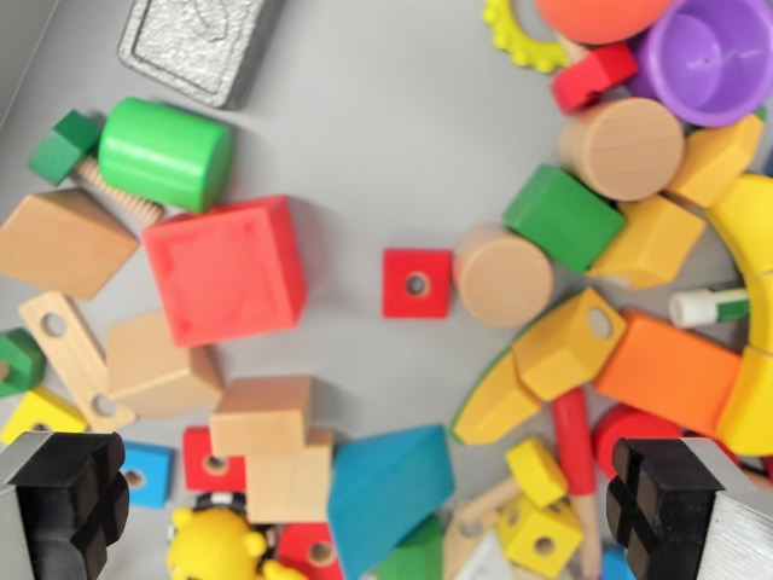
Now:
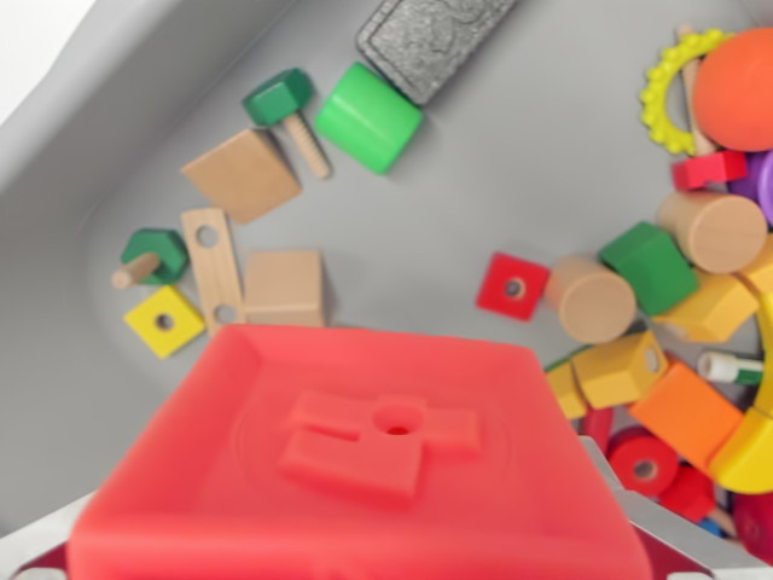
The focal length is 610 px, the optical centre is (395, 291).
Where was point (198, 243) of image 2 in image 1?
[47, 334]
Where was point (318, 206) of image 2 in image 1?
hidden
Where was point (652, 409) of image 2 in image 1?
[625, 380]
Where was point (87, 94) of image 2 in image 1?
out of view
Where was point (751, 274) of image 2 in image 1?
[682, 188]
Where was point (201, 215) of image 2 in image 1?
[39, 304]
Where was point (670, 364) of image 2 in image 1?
[628, 321]
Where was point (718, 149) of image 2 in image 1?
[589, 49]
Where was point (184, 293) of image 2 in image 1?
[52, 392]
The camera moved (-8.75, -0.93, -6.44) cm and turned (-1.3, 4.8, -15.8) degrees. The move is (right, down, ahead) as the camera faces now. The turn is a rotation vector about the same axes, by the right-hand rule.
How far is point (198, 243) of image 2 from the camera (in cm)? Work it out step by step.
Match in image 1: (47, 334)
Lens distortion: small
Without the rotation = (47, 334) rotated by (1.3, -4.8, 15.8) degrees = (-20, 213)
Parallax in x = -20 - 198 = -218 px
Pixels from centre = -20 - 395 = -415 px
Depth = (focal length * move right - pixels from centre * move ahead) / parallax = (610 * (-8.75) - (-415) * (-6.44)) / (-218) = (-5337.5 - 2672.6) / (-218) = -8010.1 / (-218) = 36.7 cm
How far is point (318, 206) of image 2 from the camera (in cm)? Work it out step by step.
Match in image 1: hidden, so can't triangulate
Depth by eye: about 37.0 cm
